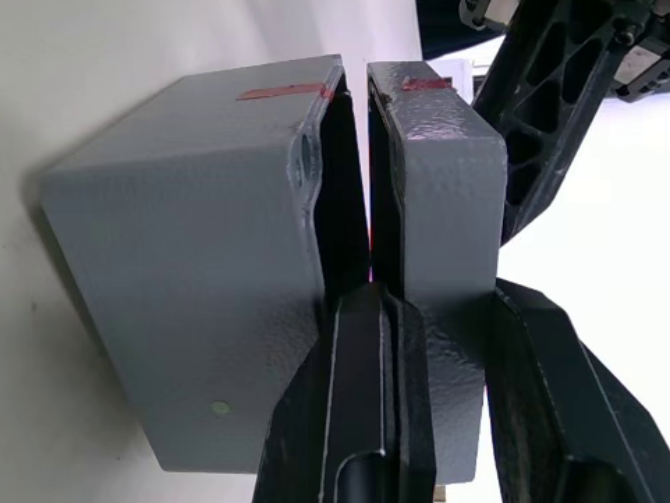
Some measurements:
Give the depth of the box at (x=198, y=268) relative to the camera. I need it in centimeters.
8.7

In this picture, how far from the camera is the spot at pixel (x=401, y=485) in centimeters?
6.1

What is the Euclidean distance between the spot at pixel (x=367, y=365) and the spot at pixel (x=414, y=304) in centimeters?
2.1

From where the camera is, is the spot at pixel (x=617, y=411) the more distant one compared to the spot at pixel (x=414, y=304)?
no

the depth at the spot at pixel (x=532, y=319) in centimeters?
7.6

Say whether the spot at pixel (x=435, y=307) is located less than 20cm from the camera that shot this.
yes

